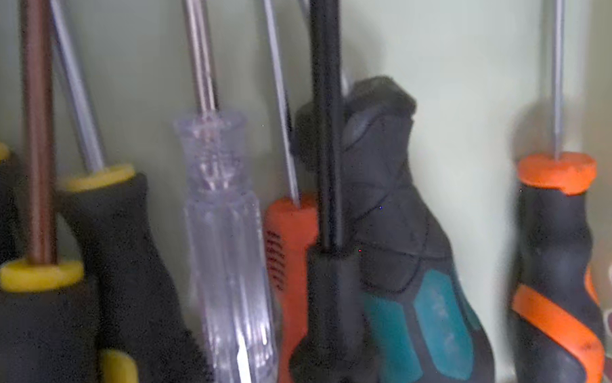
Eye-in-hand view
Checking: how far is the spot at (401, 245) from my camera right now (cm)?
10.5
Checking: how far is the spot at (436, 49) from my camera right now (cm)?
11.7
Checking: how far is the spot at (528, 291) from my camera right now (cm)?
13.0
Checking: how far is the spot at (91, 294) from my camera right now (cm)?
9.5
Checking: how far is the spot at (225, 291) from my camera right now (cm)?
11.1
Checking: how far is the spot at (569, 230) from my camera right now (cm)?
12.2
